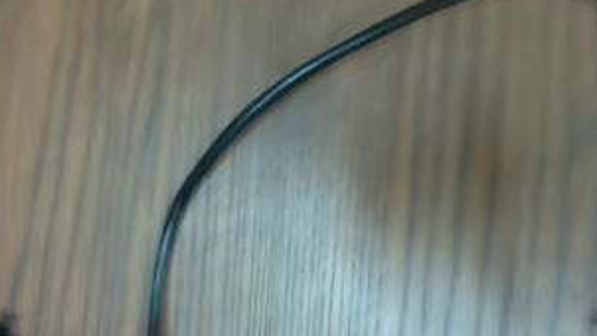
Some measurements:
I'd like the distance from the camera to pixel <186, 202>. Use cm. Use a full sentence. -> Relative to the camera, pixel <186, 202> sits at a depth of 24 centimeters.
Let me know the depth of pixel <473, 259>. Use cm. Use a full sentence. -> From the viewpoint of this photo, pixel <473, 259> is 22 centimeters away.
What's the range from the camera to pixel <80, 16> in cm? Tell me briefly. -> The distance from the camera to pixel <80, 16> is 24 centimeters.
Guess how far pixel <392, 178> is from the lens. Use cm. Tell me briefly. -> The depth at pixel <392, 178> is 22 centimeters.
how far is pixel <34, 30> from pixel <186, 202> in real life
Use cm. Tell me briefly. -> As the crow flies, pixel <186, 202> to pixel <34, 30> is 9 centimeters.
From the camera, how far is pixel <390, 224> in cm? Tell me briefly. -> Measured from the camera, pixel <390, 224> is 22 centimeters away.
